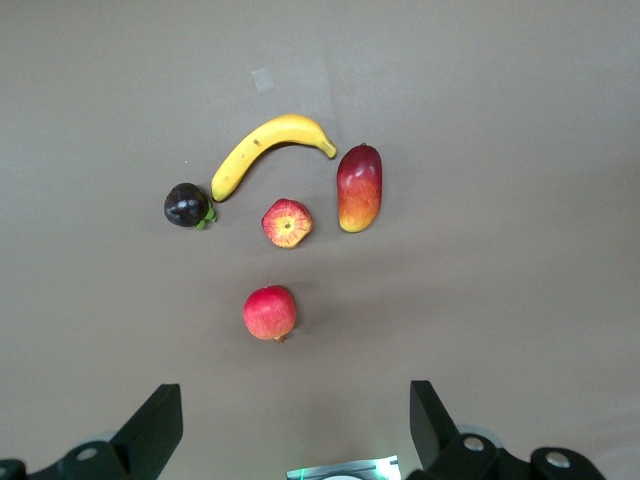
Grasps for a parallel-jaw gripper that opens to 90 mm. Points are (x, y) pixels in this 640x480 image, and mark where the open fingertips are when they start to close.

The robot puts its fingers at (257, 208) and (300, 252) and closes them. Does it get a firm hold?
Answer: Yes

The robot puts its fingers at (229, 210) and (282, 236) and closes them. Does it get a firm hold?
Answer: No

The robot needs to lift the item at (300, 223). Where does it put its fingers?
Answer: [[264, 204], [312, 238]]

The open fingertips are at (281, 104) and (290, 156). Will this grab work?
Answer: Yes

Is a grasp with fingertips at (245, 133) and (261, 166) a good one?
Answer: Yes

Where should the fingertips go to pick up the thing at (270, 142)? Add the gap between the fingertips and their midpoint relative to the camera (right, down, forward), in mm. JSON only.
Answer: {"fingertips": [[255, 123], [269, 159]], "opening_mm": 55, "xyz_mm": [-87, -147, 556]}

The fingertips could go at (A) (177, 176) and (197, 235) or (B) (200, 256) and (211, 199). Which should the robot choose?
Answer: A

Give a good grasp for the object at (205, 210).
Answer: [[179, 177], [199, 234]]

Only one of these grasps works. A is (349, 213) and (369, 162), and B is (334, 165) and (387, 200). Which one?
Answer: B

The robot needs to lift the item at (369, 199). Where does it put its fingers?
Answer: [[330, 188], [387, 187]]

